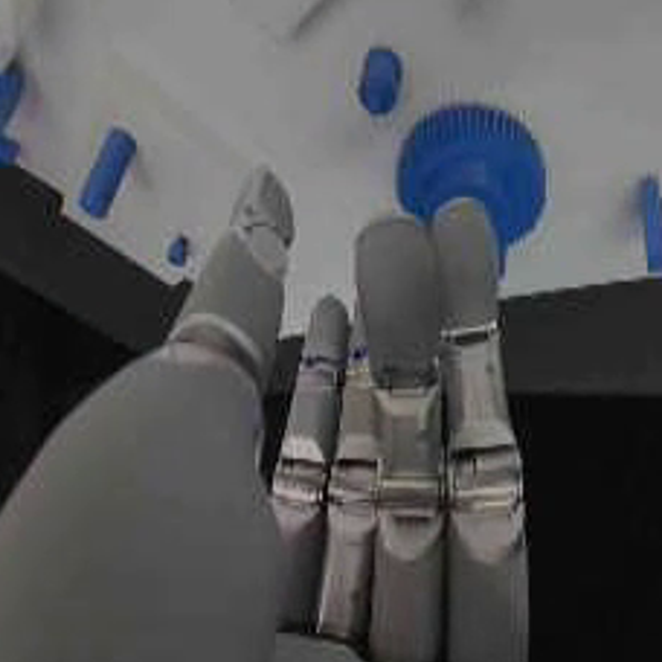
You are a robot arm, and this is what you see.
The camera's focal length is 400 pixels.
(1) At what distance from the camera does the surface at <567, 364> appear?
A) 27 centimeters
B) 53 centimeters
Solution: A) 27 centimeters
(2) Depth of the surface at <567, 344> from the viewer?
A) 25 centimeters
B) 67 centimeters
C) 41 centimeters
D) 109 centimeters
Solution: A) 25 centimeters
(3) What's the camera depth reading for the surface at <239, 56>?
A) 14 centimeters
B) 10 centimeters
C) 6 centimeters
Solution: A) 14 centimeters
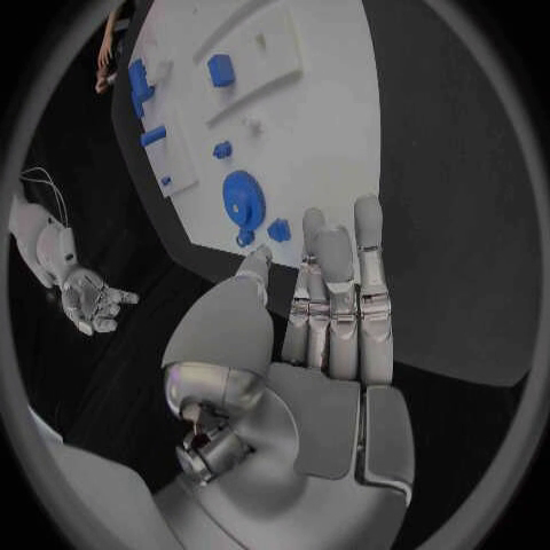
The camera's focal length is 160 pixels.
(4) At what distance from the camera does the surface at <265, 154> appear?
A) 7 centimeters
B) 13 centimeters
C) 25 centimeters
Solution: B) 13 centimeters
(5) Depth of the surface at <270, 303> from the viewer?
A) 32 centimeters
B) 21 centimeters
Solution: A) 32 centimeters
(6) What's the camera depth reading for the surface at <214, 272>?
A) 40 centimeters
B) 24 centimeters
Solution: A) 40 centimeters
